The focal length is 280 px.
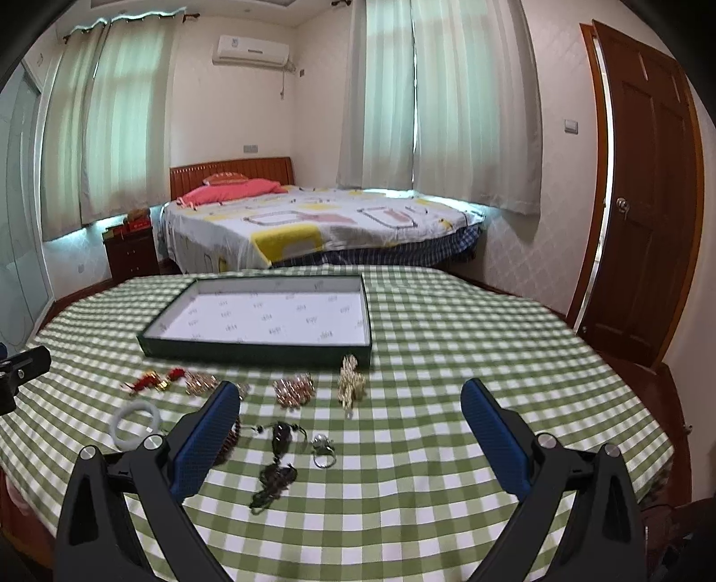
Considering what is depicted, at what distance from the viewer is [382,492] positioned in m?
0.182

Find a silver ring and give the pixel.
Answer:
(323, 450)

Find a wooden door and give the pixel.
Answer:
[645, 224]

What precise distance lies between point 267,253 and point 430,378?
56.0 centimetres

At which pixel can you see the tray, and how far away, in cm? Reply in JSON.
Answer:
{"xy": [255, 349], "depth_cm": 31.0}

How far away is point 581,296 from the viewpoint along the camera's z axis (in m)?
1.216

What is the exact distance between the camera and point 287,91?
7.836ft

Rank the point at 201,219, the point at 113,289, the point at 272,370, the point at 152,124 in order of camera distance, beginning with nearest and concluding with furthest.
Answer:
the point at 272,370 < the point at 113,289 < the point at 201,219 < the point at 152,124

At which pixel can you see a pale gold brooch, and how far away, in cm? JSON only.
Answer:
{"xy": [350, 385], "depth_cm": 27.6}

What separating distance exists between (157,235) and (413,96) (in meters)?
2.464

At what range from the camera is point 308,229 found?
777mm

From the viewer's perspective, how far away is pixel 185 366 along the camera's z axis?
0.313 meters

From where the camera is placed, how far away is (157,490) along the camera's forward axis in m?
0.044

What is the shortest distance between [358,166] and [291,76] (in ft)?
5.696

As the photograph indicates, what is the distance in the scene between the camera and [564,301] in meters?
1.319

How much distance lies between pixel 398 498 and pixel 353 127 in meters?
2.434

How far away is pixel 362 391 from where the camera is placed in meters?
0.293

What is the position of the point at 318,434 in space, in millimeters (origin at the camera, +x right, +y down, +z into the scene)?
(-28, 119, 237)

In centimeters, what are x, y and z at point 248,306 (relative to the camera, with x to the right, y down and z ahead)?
(-17.7, -0.2, 46.1)

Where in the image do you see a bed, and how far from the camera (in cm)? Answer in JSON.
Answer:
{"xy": [313, 224], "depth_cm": 81.2}

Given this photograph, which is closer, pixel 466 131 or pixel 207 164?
pixel 466 131

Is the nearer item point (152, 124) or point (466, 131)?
point (466, 131)

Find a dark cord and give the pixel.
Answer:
(280, 461)
